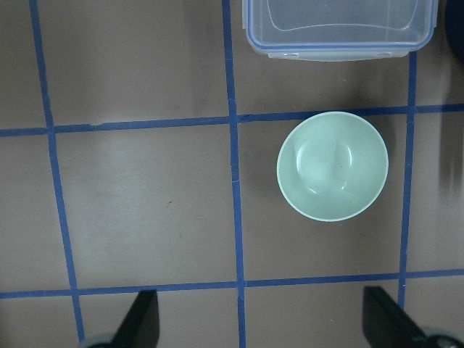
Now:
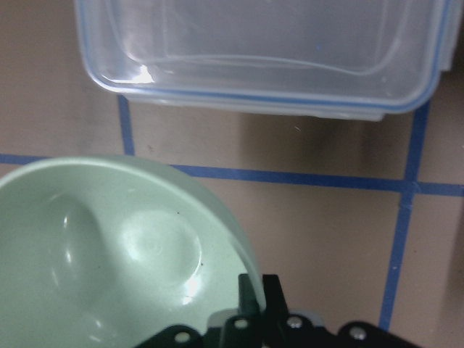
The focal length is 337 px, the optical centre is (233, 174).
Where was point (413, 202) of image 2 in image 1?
[414, 119]
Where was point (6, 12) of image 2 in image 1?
[144, 17]
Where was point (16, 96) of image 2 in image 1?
[146, 76]
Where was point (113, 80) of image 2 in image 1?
[263, 43]
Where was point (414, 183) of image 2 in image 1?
[413, 107]
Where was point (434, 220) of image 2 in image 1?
[427, 128]
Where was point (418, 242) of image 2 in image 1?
[420, 144]
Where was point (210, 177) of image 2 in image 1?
[290, 119]
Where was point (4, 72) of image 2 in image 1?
[138, 59]
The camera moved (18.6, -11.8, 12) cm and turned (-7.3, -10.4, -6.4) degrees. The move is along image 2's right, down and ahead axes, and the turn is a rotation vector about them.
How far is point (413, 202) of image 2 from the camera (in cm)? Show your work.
Same point in image 1: (414, 119)
Lens distortion: small
With the camera's turn undone = (414, 119) rotated by (7.3, 10.4, 6.4) degrees = (518, 91)
Parallax in y = 91 - 202 = -111 px
Pixels from centre = 91 - 174 = -83 px
Depth = (focal length · move down - pixels from centre · move ahead) / parallax = (337 · (-11.8) - (-83) · 12) / (-111) = (-3976.6 - (-996)) / (-111) = -2980.6 / (-111) = 26.9 cm
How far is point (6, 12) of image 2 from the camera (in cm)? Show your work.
Same point in image 1: (144, 17)
Lens distortion: small
With the camera's turn undone = (144, 17) rotated by (7.3, 10.4, 6.4) degrees = (224, -40)
Parallax in x = 224 - 6 = 218 px
Pixels from centre = 224 - 233 = -9 px
Depth = (focal length · move right - pixels from centre · move ahead) / parallax = (337 · 18.6 - (-9) · 12) / 218 = (6268.2 - (-108)) / 218 = 6376.2 / 218 = 29.2 cm
